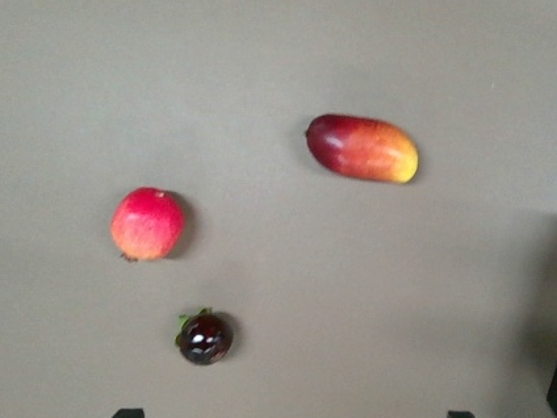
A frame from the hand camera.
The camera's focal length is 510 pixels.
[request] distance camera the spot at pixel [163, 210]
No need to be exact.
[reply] Around 22 inches.
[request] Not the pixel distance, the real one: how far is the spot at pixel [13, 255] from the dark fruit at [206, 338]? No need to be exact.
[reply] Straight line: 11 inches.
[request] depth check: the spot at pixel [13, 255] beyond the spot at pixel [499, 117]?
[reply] Yes
